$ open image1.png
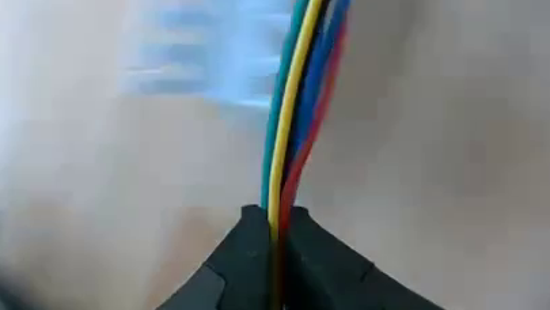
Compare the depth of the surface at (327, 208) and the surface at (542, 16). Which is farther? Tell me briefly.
The surface at (327, 208), it's more distant.
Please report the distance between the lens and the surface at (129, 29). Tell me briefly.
Estimated at 216 mm.
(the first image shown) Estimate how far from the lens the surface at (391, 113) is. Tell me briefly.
Looks like 174 mm.
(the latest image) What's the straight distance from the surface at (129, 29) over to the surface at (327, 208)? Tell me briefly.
They're about 132 mm apart.
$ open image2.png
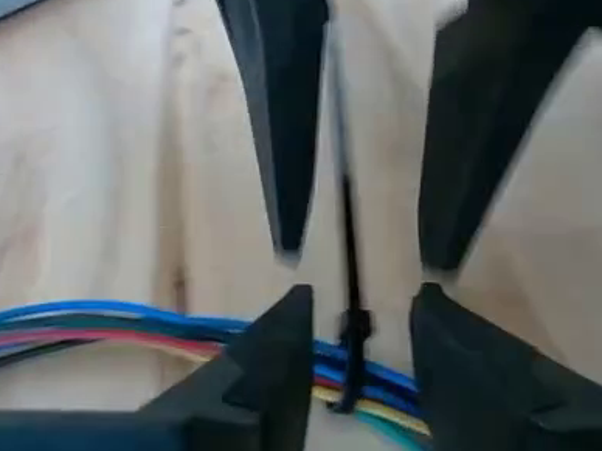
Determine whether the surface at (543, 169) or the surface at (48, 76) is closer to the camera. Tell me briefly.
Pretty sure it's the surface at (543, 169).
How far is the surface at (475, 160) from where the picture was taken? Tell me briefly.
About 104 mm.
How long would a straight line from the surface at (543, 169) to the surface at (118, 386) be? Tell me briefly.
142 mm
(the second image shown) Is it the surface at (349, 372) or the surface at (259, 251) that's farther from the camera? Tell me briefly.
Probably the surface at (259, 251).
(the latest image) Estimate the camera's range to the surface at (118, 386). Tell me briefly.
Roughly 125 mm.
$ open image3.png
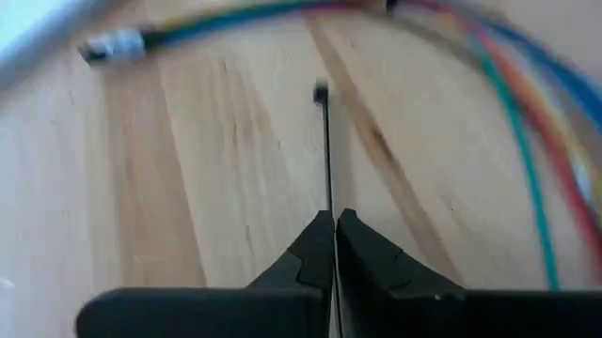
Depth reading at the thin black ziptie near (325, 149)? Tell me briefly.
Maybe 136 mm.
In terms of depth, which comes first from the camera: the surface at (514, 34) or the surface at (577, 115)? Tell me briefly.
The surface at (577, 115) is closest.
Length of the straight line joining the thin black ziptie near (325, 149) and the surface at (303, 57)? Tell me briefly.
Estimated: 57 mm.
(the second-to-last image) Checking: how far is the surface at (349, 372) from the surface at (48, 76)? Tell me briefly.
My estimate is 175 mm.
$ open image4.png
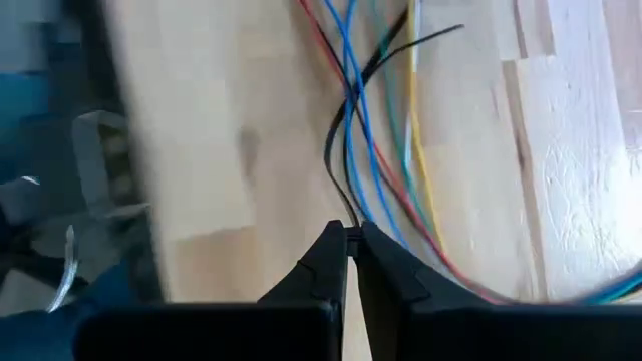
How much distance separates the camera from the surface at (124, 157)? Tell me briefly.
The surface at (124, 157) sits about 156 mm away.
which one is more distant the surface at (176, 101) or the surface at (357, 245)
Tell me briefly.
The surface at (176, 101) is more distant.
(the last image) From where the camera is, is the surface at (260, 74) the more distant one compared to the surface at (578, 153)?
no
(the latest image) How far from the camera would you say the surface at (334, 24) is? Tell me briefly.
194 mm.
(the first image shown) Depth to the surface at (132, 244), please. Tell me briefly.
Around 233 mm.
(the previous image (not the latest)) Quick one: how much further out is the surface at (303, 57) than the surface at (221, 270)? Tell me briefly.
44 mm.
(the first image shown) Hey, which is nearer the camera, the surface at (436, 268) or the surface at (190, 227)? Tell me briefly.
The surface at (436, 268), by the look of it.
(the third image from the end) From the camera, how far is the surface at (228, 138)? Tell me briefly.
179 mm.
